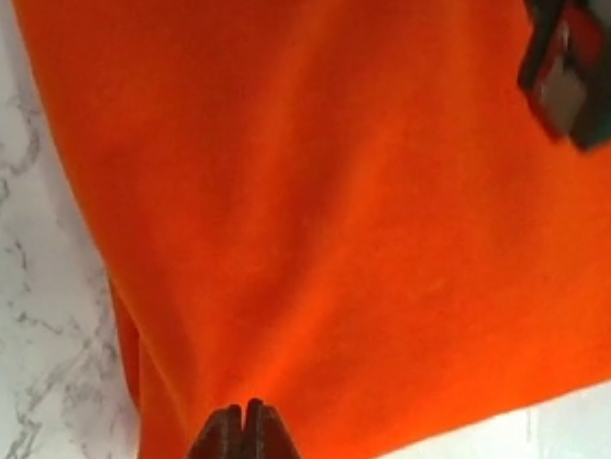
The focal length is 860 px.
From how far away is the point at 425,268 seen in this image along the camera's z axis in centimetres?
19.3

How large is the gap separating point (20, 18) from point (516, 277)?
123 mm

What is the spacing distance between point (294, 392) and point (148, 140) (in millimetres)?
65

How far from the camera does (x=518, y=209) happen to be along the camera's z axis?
0.20 m

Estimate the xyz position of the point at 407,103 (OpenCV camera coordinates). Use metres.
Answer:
(0.021, -0.026, 0.181)

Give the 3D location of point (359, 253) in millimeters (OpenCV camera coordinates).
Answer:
(11, 5, 185)

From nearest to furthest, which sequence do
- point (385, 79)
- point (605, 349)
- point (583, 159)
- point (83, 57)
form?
1. point (83, 57)
2. point (385, 79)
3. point (583, 159)
4. point (605, 349)

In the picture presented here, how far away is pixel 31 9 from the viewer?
0.15 metres

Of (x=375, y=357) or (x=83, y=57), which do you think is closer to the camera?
(x=83, y=57)

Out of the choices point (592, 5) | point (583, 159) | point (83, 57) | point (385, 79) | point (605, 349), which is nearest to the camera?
point (592, 5)

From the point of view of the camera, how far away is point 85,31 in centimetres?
15.6

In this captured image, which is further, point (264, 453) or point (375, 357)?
point (375, 357)

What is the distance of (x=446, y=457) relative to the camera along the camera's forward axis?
0.23 m

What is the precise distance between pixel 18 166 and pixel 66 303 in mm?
31

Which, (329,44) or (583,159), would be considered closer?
(329,44)

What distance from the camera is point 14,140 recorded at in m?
0.16

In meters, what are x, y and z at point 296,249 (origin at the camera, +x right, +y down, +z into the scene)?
(-0.002, 0.004, 0.180)

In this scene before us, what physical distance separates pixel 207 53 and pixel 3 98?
0.04 meters

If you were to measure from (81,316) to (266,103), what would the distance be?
2.34 inches

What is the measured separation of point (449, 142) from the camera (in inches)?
7.37

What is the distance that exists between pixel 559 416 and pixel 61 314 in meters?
0.14

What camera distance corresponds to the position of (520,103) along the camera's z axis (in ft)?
0.63

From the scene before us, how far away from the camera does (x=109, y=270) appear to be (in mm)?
170
